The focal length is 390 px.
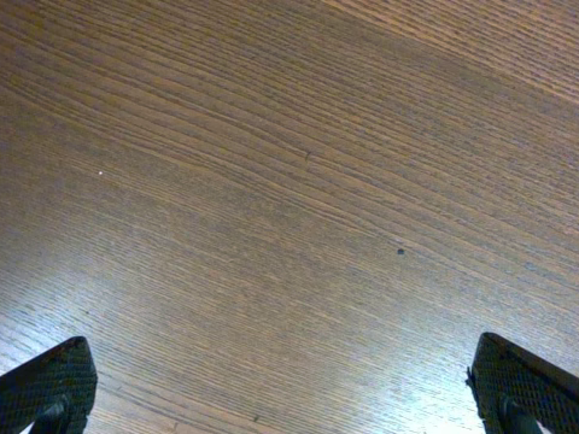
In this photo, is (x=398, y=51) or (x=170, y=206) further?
(x=170, y=206)

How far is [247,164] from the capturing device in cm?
22.1

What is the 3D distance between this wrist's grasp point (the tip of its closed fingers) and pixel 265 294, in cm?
14.1

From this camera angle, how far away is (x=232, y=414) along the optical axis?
25.3 cm

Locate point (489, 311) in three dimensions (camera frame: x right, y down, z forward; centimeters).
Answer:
(11.7, 5.5, 22.8)

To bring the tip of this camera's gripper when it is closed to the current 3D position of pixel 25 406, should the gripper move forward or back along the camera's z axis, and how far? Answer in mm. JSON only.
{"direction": "back", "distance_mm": 25}

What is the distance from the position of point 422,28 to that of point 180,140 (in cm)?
14.3

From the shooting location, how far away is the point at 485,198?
0.216 metres

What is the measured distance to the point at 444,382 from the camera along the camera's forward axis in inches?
9.40

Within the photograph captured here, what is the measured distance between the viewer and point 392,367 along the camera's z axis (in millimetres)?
239

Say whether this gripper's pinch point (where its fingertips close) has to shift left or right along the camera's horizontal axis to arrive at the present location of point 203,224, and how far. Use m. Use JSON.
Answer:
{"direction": "left", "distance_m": 0.049}

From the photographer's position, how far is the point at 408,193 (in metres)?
0.218

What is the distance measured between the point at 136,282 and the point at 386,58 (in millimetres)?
193

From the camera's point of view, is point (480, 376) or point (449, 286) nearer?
point (480, 376)

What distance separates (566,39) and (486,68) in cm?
4.1

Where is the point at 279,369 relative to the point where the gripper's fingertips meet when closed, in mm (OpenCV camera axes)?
(-5, 61, 149)

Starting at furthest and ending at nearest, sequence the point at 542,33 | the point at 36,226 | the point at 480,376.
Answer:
1. the point at 36,226
2. the point at 542,33
3. the point at 480,376

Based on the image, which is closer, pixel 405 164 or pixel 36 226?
pixel 405 164

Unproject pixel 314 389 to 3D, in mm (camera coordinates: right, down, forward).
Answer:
(15, 109, 245)

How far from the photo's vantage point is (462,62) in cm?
20.4

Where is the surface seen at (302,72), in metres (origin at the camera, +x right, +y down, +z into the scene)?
(0.007, -0.077, 0.210)

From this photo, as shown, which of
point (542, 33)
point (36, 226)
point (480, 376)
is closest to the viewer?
point (480, 376)

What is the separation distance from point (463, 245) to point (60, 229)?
23.8 centimetres

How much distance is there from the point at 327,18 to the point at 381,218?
4.37 inches

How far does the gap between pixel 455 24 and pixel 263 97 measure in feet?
0.347

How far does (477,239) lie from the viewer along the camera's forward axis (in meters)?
0.221

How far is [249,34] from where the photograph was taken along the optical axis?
0.208 metres
